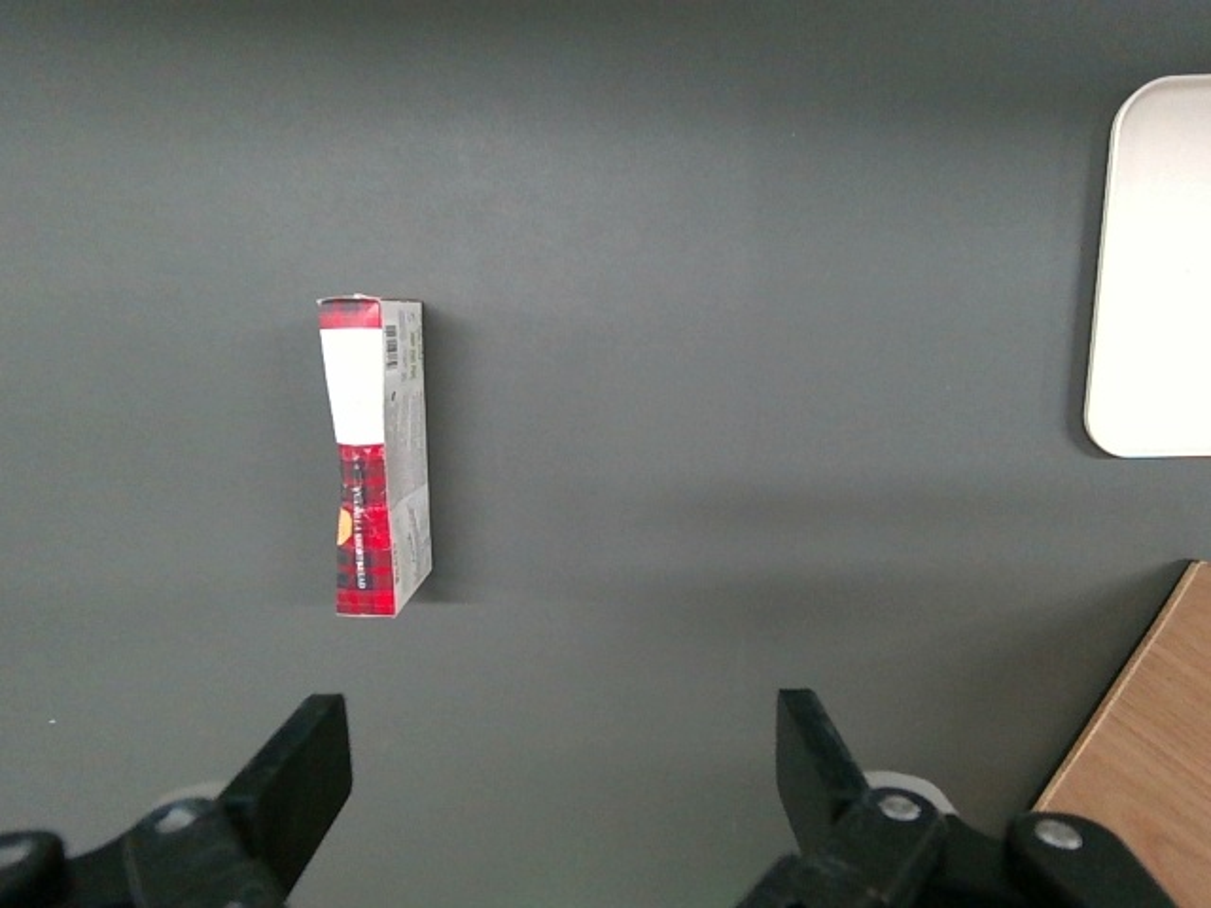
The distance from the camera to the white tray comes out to 538 millimeters.
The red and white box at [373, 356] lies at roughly 443 millimeters from the camera.
